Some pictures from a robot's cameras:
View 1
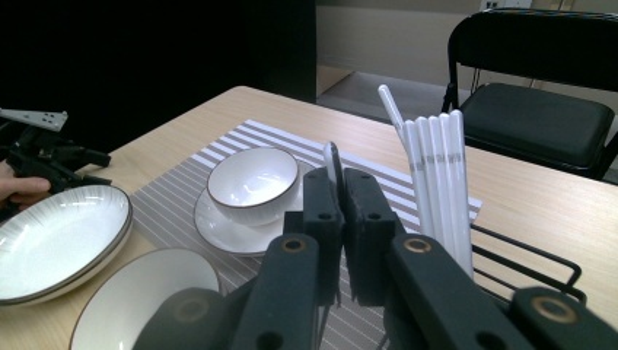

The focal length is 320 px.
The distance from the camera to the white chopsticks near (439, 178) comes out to 21 centimeters.
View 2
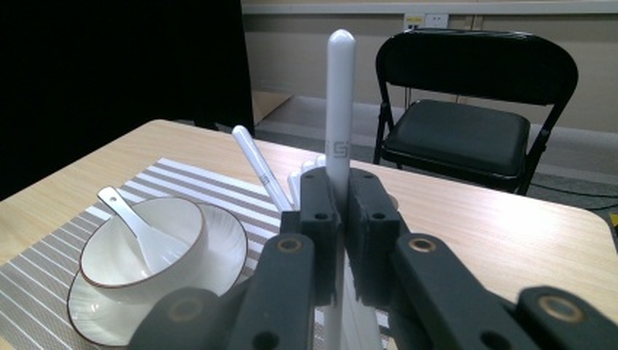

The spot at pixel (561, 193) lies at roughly 135 centimeters from the camera.
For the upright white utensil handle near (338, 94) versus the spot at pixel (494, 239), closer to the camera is the upright white utensil handle near (338, 94).
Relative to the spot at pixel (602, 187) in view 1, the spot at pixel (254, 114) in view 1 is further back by 26 centimeters.
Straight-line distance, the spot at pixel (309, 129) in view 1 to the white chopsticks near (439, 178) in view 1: 41 centimeters.
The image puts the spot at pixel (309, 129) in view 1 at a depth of 60 centimeters.
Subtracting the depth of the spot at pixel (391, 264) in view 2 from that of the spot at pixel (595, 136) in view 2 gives 123 centimeters.
